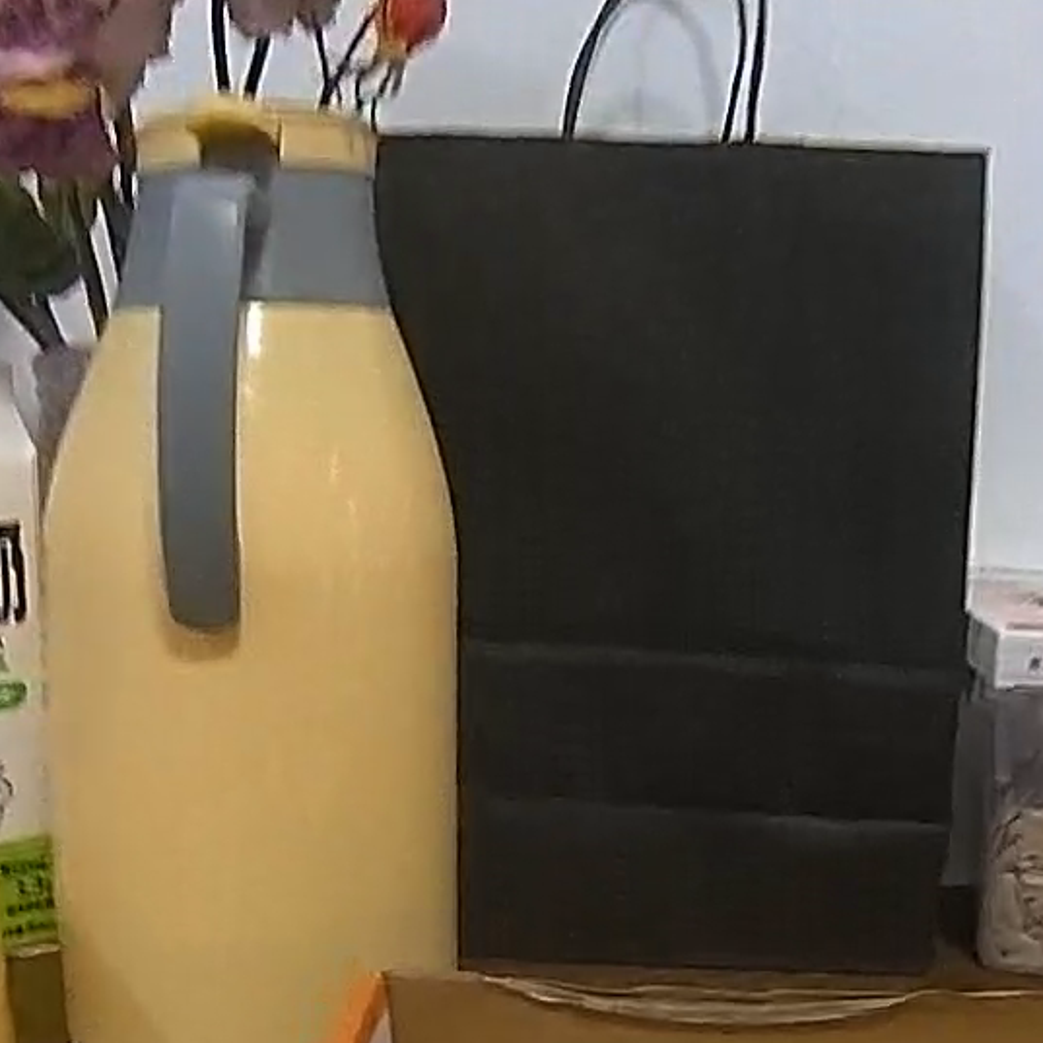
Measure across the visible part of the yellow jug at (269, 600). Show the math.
True span ≈ 12.8 cm
Endpoints: (47, 600), (453, 600)
Span in pixels = 453 − 47 = 406 px
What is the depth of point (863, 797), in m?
0.562
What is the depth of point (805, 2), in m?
0.600
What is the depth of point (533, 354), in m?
0.544
